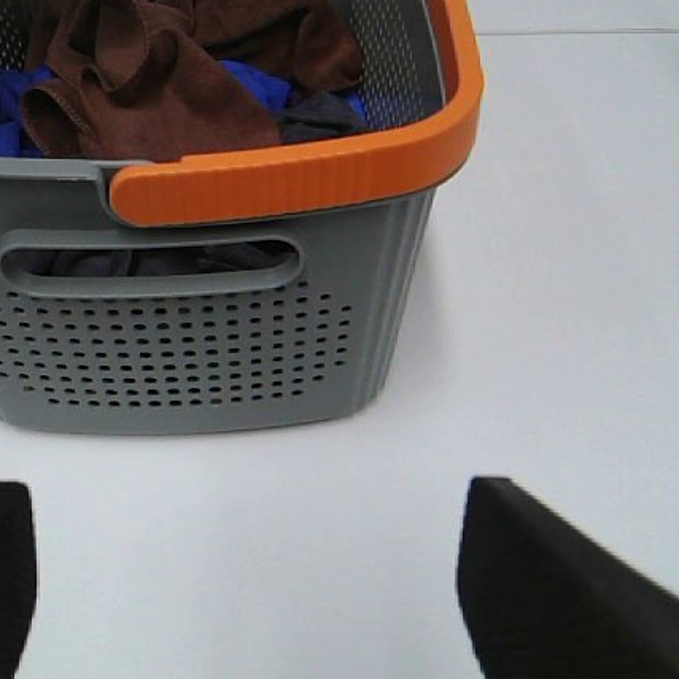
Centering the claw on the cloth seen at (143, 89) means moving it 5.0 cm to the left and 4.2 cm up.
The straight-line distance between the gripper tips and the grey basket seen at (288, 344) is 24.2 cm.
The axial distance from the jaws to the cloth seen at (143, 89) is 34.5 cm.
